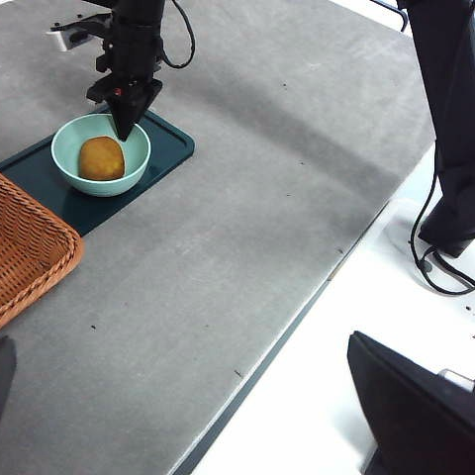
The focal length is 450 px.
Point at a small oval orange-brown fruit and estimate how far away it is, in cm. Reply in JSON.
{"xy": [102, 163], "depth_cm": 56.0}
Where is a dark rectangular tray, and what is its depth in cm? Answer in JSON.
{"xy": [32, 168], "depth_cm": 60.4}
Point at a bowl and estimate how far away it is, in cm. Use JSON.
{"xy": [69, 139], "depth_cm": 59.1}
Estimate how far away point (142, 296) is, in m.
0.504
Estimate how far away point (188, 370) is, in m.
0.456
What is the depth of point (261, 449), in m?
0.419
